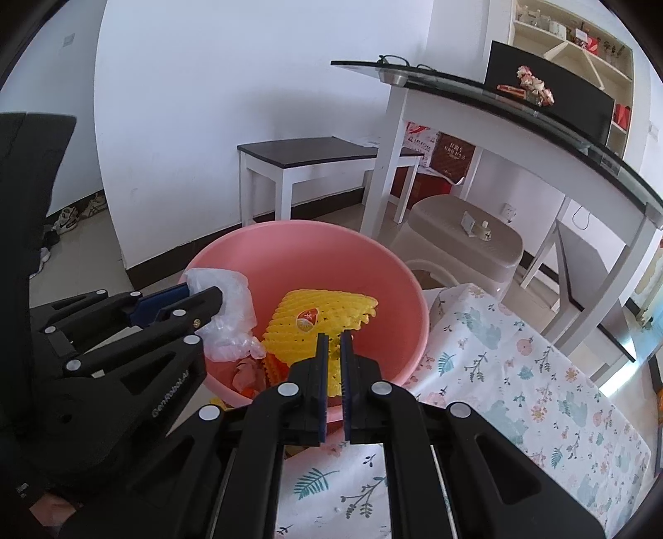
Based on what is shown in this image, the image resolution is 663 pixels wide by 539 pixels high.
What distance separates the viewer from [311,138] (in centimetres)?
103.4

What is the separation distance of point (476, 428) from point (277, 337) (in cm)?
12.7

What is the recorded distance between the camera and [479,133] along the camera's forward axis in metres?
0.376

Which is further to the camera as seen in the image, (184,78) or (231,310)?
(184,78)

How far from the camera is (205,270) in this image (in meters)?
0.158

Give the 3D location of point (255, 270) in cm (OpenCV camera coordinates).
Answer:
(-8.9, -0.2, 28.7)

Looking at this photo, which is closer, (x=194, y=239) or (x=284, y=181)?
(x=284, y=181)

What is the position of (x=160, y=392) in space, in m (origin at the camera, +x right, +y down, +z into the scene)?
(-0.051, 0.035, 0.057)

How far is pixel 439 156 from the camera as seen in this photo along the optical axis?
53.96 inches

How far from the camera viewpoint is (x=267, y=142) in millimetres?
894

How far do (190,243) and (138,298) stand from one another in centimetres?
90.8

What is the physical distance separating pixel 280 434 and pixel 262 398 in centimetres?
1.5

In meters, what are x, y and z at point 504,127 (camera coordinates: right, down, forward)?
(0.318, -0.269, 0.332)

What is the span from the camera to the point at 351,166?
881 mm

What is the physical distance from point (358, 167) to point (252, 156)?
1.306 feet

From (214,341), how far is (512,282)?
1.522 metres

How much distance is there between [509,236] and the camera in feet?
1.664

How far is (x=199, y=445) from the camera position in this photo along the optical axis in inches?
1.93

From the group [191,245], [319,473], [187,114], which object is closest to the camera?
[319,473]

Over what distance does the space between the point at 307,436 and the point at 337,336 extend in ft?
0.204

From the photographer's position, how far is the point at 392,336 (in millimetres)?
237

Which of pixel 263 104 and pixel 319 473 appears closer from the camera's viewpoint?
pixel 319 473

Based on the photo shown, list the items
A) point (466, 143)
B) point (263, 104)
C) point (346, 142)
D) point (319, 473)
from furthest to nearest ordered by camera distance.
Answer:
point (466, 143) → point (346, 142) → point (263, 104) → point (319, 473)
